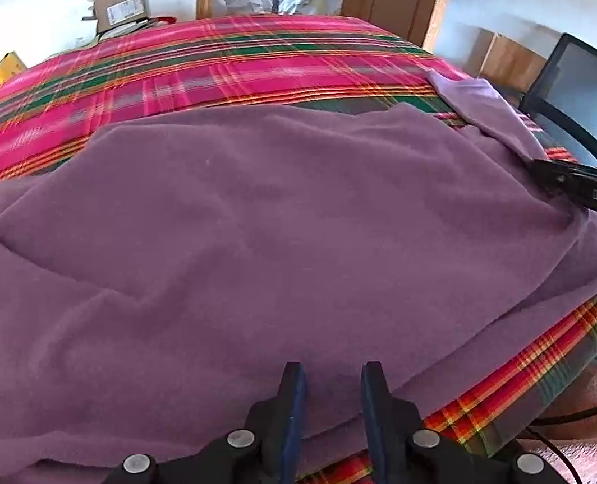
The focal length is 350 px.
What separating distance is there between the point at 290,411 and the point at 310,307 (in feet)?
0.196

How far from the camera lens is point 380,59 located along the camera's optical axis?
42.9cm

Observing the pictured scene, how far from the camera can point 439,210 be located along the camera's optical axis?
178 mm

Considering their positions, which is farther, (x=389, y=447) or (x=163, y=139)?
(x=163, y=139)

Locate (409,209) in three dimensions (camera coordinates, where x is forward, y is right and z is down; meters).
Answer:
(0.178, 0.059, -0.018)

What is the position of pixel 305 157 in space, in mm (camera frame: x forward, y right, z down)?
(188, 3, -47)

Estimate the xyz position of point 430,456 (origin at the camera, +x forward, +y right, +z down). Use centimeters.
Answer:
(6.2, 2.9, 4.8)

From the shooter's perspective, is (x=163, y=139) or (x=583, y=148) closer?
(x=163, y=139)

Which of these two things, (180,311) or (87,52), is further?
(87,52)

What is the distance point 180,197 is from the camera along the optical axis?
0.539ft

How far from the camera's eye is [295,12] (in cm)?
159.4

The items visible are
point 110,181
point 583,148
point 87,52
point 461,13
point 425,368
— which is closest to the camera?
point 425,368

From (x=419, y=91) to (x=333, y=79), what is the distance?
10.4 centimetres

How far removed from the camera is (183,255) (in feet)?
0.488

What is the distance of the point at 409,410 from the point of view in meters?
0.084

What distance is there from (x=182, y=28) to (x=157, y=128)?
486 millimetres

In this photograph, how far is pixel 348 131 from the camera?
0.207 meters

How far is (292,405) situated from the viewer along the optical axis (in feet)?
0.284

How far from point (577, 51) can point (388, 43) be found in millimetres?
827

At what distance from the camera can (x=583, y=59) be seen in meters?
0.707

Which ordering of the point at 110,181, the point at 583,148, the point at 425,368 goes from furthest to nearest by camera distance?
the point at 583,148
the point at 110,181
the point at 425,368

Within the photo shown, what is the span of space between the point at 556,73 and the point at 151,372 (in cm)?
132.0

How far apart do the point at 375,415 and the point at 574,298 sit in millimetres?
175
